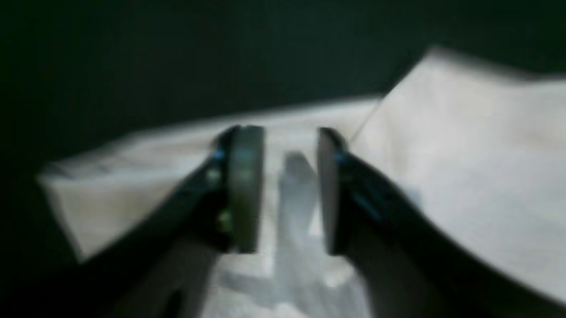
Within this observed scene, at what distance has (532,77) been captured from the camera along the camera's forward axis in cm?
14.4

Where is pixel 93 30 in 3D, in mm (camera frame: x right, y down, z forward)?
(-139, -94, 220)

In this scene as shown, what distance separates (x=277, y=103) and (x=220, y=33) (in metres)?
0.058

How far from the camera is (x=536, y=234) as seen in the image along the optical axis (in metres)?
0.136

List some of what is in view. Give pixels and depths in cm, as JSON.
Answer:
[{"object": "T-shirt", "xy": [479, 165], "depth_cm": 14.7}]

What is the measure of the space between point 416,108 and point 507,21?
0.194ft

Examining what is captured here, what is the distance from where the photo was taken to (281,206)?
0.182m

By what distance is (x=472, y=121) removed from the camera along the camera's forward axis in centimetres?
15.0

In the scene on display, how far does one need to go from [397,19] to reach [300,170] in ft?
0.322

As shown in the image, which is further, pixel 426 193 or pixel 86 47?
pixel 86 47

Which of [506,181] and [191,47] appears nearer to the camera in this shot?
[506,181]

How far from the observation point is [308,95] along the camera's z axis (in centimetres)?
18.0

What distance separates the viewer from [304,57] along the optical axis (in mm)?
177

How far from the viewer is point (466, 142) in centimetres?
15.0

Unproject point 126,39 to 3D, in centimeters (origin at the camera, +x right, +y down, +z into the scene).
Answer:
(-11.1, -8.5, 21.2)

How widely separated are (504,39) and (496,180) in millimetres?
71

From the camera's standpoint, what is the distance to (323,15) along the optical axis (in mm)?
170
